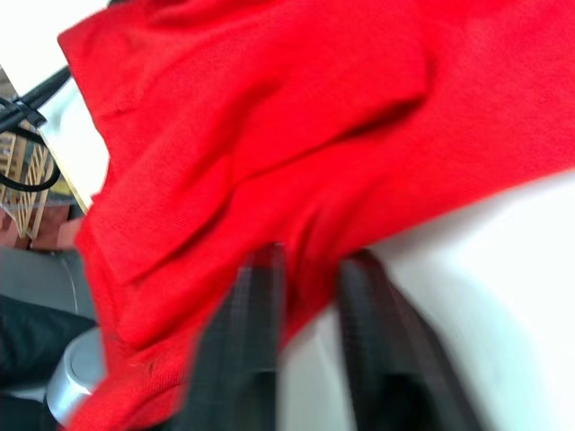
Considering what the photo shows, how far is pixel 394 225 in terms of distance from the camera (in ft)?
0.28

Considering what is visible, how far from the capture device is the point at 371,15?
0.09 meters

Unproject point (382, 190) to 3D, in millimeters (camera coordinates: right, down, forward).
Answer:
(23, -5, 85)

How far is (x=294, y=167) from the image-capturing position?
0.10 meters

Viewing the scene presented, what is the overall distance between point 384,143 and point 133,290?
0.279ft

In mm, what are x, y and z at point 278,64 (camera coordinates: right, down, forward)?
(-3, -41, 96)

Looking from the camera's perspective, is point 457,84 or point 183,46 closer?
point 457,84

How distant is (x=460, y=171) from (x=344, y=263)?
0.111 ft

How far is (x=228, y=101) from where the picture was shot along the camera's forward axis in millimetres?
99

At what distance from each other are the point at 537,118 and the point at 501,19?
24 millimetres

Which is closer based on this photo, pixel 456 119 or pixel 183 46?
pixel 456 119

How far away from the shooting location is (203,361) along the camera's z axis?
6.4 cm

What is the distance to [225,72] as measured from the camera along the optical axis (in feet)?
0.33

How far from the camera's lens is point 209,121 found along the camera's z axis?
0.10 m

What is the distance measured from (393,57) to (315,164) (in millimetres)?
32

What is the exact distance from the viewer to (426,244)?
0.10m

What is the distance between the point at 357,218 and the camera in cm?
8.7

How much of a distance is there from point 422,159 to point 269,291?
0.05m

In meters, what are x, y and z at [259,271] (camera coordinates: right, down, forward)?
(-0.006, 0.013, 0.078)

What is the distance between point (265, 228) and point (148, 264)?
3.9 centimetres
